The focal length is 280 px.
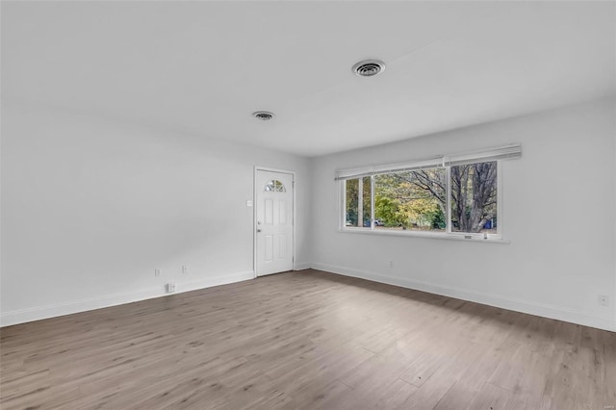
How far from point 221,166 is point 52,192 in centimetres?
223

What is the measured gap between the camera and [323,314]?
3391mm

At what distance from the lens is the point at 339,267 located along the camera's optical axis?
18.7ft

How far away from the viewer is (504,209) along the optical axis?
3.67m

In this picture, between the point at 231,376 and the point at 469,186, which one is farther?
the point at 469,186

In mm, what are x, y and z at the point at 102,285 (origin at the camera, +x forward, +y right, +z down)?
(3635, -2693, 1053)

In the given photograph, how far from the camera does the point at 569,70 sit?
2.42 meters

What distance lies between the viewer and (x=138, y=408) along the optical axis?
175cm

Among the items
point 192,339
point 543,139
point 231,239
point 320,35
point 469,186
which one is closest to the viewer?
point 320,35

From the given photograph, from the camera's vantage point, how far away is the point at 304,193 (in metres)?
6.20

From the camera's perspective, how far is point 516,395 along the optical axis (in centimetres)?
191

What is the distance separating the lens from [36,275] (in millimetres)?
3213

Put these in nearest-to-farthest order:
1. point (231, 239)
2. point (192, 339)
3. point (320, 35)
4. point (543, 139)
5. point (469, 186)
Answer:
point (320, 35) < point (192, 339) < point (543, 139) < point (469, 186) < point (231, 239)

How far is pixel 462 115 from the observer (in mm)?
3500

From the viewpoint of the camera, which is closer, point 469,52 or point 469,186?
point 469,52

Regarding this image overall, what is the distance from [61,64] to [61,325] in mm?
2688

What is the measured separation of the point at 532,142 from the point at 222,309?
4.45 m

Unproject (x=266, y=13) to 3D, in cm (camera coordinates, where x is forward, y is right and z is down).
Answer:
(175, -26, -121)

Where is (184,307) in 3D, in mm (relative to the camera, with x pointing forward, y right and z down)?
(3629, -1618, 1341)

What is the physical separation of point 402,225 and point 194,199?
11.6ft

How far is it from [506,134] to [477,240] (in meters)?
1.46

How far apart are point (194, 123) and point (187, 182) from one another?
98cm

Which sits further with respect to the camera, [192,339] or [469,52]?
[192,339]
